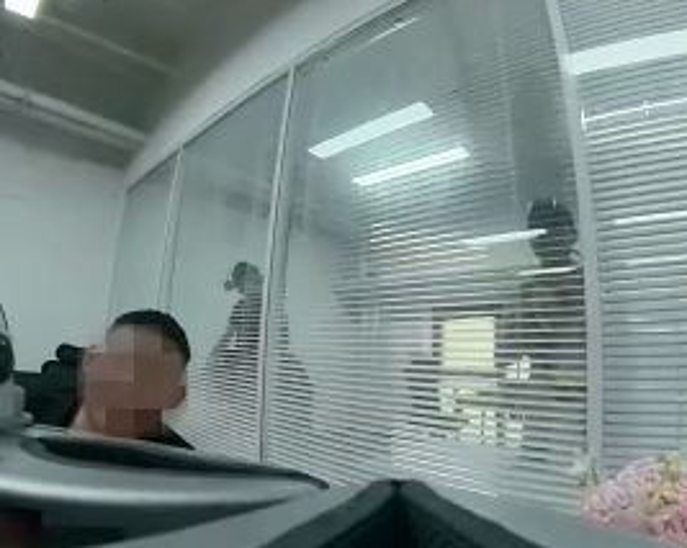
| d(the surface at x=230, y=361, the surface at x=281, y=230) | 0.59 metres. |
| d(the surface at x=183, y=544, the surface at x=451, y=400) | 0.90 metres. |
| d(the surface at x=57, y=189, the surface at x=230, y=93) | 2.01 metres. |
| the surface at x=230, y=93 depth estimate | 2.06 metres. |
